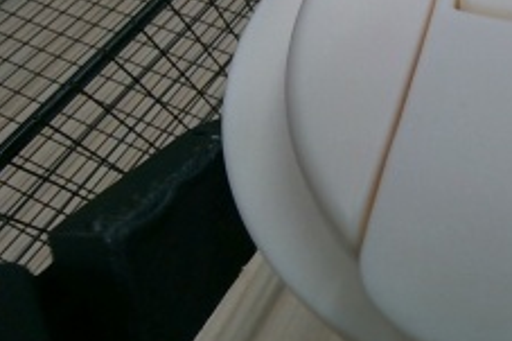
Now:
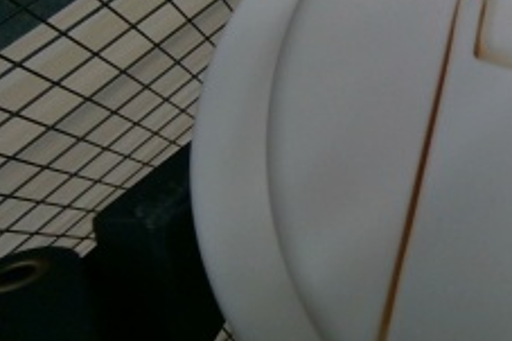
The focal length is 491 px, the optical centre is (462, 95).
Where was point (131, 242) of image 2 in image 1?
on the gripper
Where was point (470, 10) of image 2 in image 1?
moved
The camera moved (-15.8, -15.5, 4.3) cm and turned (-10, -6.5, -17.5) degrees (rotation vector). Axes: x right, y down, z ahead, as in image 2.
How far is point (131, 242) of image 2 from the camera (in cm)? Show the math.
Match in image 1: it moves with the camera, so can't triangulate
Depth by eye ≈ 6.5 cm
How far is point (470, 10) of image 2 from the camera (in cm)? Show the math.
Match in image 1: it moved, so can't triangulate
Depth by eye ≈ 6.7 cm
